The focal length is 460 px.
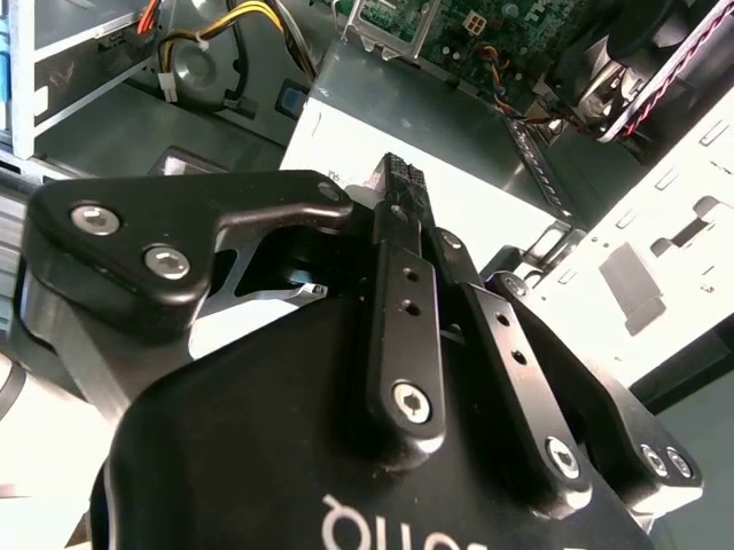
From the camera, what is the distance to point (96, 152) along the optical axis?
271 millimetres

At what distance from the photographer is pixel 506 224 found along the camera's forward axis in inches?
8.68

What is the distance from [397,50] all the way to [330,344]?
248 mm

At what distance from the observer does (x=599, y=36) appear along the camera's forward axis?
238 mm

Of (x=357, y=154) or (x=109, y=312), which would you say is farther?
(x=357, y=154)

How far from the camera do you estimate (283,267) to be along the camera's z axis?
0.375 feet

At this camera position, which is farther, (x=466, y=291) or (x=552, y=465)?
(x=466, y=291)

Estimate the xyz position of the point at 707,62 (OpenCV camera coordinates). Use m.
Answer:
(0.129, -0.080, 0.170)

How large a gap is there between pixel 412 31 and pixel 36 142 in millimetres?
232

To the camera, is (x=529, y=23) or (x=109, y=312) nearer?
(x=109, y=312)

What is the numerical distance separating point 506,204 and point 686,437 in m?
2.096

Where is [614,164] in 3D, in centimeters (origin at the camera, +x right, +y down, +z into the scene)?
(12.4, -5.4, 22.4)

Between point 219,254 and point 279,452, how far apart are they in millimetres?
50

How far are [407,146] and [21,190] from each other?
7.15 inches

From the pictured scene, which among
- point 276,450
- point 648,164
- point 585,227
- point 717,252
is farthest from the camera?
point 717,252

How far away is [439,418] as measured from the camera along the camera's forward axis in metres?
0.069

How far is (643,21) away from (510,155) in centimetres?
8.9

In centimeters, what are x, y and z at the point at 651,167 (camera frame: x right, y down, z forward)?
(12.2, -4.5, 19.1)

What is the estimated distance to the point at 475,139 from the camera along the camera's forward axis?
25.4 cm

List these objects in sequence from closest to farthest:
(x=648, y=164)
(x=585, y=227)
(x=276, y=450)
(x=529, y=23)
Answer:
1. (x=276, y=450)
2. (x=648, y=164)
3. (x=585, y=227)
4. (x=529, y=23)

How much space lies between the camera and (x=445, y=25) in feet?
0.952

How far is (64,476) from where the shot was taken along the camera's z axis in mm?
376

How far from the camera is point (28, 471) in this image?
37.1 centimetres
